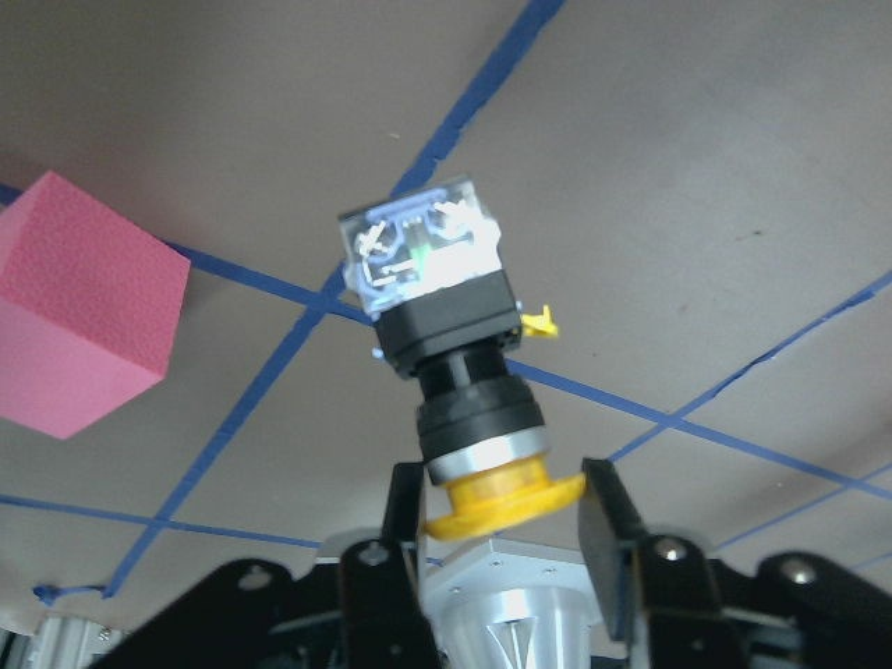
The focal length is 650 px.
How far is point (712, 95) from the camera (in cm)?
23.6
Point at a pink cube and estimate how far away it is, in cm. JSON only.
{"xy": [91, 286], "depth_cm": 22.0}
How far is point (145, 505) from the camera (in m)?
0.414
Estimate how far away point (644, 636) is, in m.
0.081
